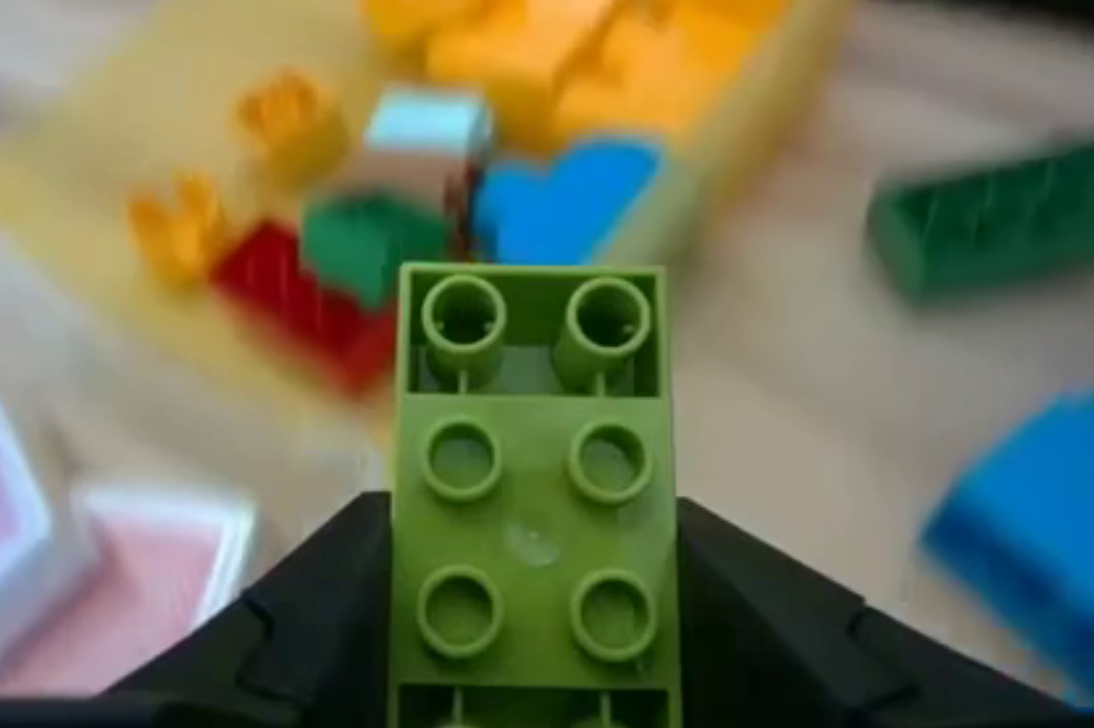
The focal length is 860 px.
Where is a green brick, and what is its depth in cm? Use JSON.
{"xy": [990, 227], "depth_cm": 23.8}
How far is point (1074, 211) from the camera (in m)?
0.23
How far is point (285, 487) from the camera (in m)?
0.26
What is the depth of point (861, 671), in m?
0.06
